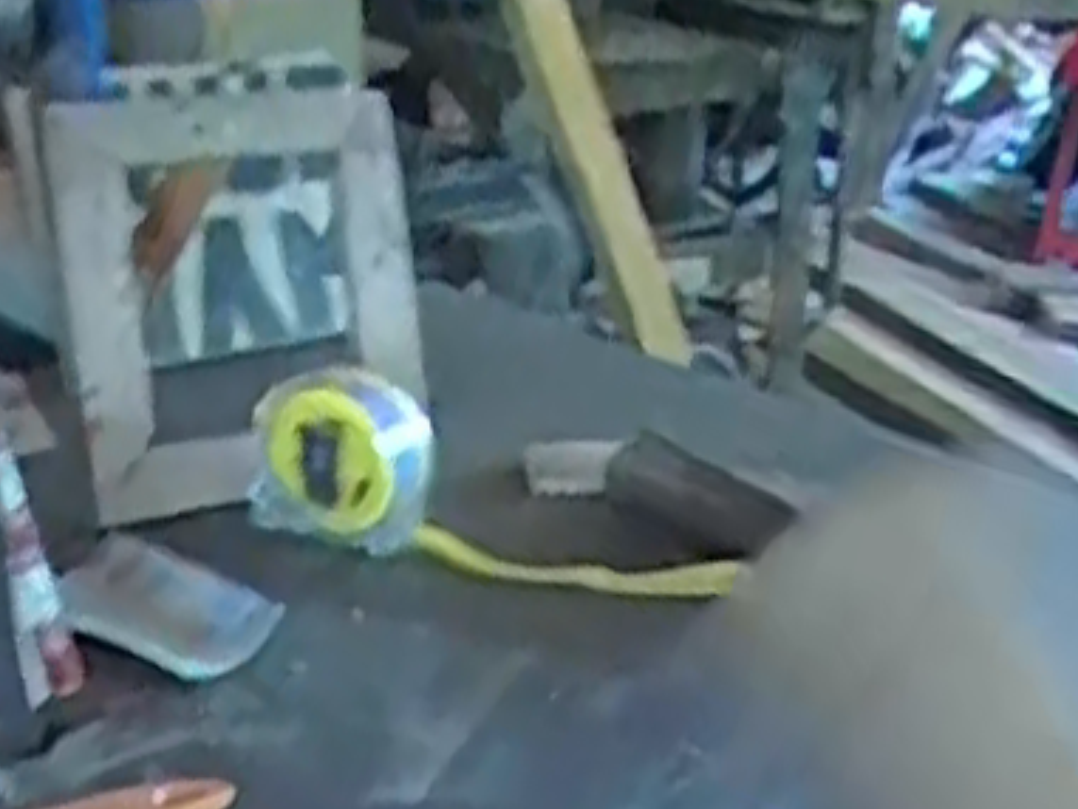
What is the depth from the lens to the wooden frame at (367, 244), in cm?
69.3
